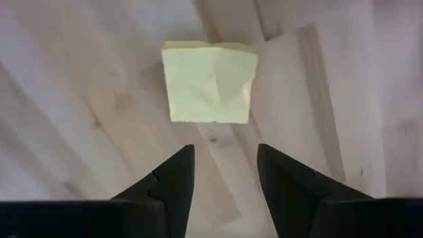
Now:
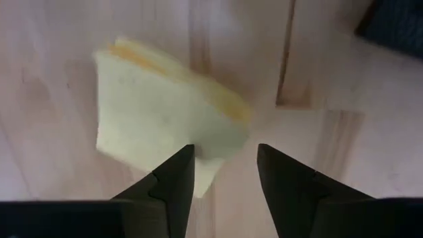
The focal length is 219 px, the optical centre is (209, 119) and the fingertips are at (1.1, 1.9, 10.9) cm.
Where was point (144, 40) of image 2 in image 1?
[176, 38]
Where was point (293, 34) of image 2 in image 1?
out of view
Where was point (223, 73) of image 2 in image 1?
[229, 34]
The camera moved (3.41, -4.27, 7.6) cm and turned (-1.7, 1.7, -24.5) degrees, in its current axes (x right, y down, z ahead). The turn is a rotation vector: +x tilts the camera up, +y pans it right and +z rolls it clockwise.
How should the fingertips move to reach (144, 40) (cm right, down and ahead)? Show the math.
Match in image 1: (176, 38)
Lens distortion: small
With the camera's turn undone = (176, 38) rotated by (1.7, -1.7, 24.5) degrees = (208, 23)
Disparity in x = 208 - 144 = 64 px
Pixels from centre = 208 - 209 = -1 px
Depth = (focal length * move right - pixels from centre * move ahead) / disparity = (219 * 3.41 - (-1) * 7.6) / 64 = (746.79 - (-7.6)) / 64 = 754.39 / 64 = 11.8 cm
Right of the camera = (x - centre x) * depth / focal length = (144 - 209) * 11.8 / 219 = -3.5 cm
Down from the camera = (y - centre y) * depth / focal length = (40 - 119) * 11.8 / 219 = -4.3 cm
From the fingertips = (right, down, depth) - fingertips = (-3.5, -4.3, 11.8) - (1.1, 1.9, 10.9) = (-4.6, -6.2, 0.9) cm
Between the fingers? no
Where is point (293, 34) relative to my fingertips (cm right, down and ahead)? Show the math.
Match in image 1: out of view, so can't triangulate
Depth: about 9.9 cm
Right of the camera = (x - centre x) * depth / focal length = (293 - 209) * 9.9 / 219 = 3.8 cm
Down from the camera = (y - centre y) * depth / focal length = (34 - 119) * 9.9 / 219 = -3.8 cm
From the fingertips = (right, down, depth) - fingertips = (3.8, -3.8, 9.9) - (1.1, 1.9, 10.9) = (2.7, -5.7, -1.0) cm
Between the fingers? no
